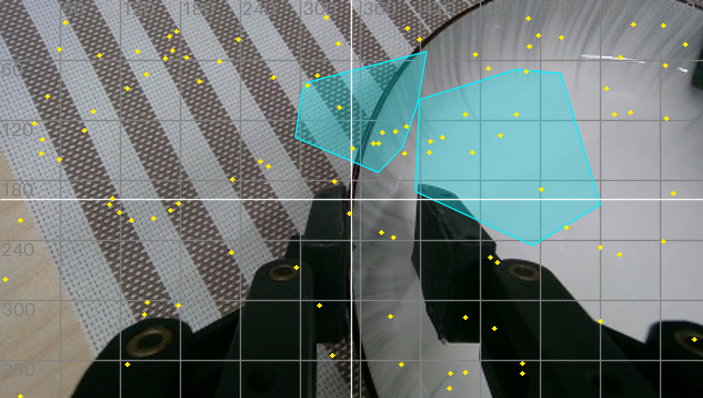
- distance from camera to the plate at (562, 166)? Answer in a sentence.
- The plate at (562, 166) sits 5.0 inches from the camera.
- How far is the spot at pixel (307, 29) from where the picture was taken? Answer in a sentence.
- The z-distance from the camera to the spot at pixel (307, 29) is 5.8 inches.
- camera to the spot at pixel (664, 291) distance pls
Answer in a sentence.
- The spot at pixel (664, 291) lies at roughly 4.7 inches from the camera.
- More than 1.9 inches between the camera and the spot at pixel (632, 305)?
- Yep.
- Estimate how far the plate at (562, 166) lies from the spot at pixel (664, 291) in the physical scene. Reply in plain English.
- Straight-line distance, the spot at pixel (664, 291) to the plate at (562, 166): 2.0 inches.
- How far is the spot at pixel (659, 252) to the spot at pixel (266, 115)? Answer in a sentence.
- The segment joining the spot at pixel (659, 252) and the spot at pixel (266, 115) has a length of 6.1 inches.
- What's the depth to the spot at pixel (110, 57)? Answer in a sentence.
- Looking through the camera, the spot at pixel (110, 57) is about 5.4 inches away.
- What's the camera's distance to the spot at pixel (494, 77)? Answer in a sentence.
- From the viewpoint of this photo, the spot at pixel (494, 77) is 4.9 inches away.
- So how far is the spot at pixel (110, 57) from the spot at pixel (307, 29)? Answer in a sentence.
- The Euclidean distance from the spot at pixel (110, 57) to the spot at pixel (307, 29) measures 3.0 inches.
